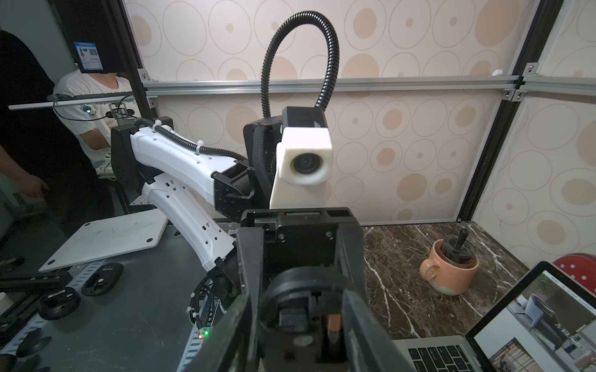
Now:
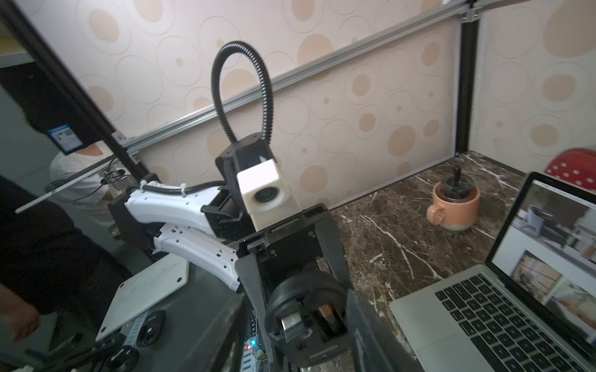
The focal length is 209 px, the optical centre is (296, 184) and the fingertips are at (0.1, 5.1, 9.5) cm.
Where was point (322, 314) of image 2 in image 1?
[328, 326]
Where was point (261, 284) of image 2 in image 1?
[261, 264]
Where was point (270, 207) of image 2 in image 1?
[303, 182]
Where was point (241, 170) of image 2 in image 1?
[290, 126]
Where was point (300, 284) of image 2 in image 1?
[320, 276]
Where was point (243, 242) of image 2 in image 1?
[252, 214]
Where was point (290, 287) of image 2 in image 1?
[305, 276]
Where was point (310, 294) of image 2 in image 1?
[329, 293]
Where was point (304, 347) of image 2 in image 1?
[292, 358]
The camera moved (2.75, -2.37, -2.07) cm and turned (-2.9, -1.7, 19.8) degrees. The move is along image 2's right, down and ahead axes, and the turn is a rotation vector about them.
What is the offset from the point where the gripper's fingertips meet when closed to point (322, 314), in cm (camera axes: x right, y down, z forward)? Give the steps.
In image 1: (328, 326)
Lens distortion: small
With the camera's turn undone = (328, 326) rotated by (2.9, 1.7, -19.8) degrees = (377, 293)
Disparity in x = 377 - 322 = 55 px
Pixels from centre = 377 - 296 = 81 px
Depth = (focal length * move right - pixels from centre * move ahead) / disparity = (209 * 2.75 - 81 * (-2.07)) / 55 = (574.75 - (-167.67)) / 55 = 742.42 / 55 = 13.5 cm
Right of the camera: about 1.7 cm
Down from the camera: about 7.9 cm
From the fingertips = (right, down, depth) - fingertips = (1.7, 7.9, 13.5) - (0.1, 5.1, 9.5) = (1.6, 2.8, 4.0) cm
Would closing now pinch that exact spot? no
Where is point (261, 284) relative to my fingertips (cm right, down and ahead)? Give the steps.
In image 1: (261, 264)
Lens distortion: small
With the camera's turn undone = (261, 264) rotated by (2.9, 1.7, -19.8) degrees = (295, 258)
Disparity in x = 295 - 261 = 34 px
Pixels from centre = 295 - 296 = -1 px
Depth = (focal length * move right - pixels from centre * move ahead) / disparity = (209 * 2.75 - (-1) * (-2.07)) / 34 = (574.75 - 2.07) / 34 = 572.68 / 34 = 16.8 cm
Right of the camera: about -2.9 cm
Down from the camera: about 7.6 cm
From the fingertips = (right, down, depth) - fingertips = (-2.9, 7.6, 16.8) - (0.1, 5.1, 9.5) = (-3.0, 2.5, 7.3) cm
Would closing now pinch that exact spot? no
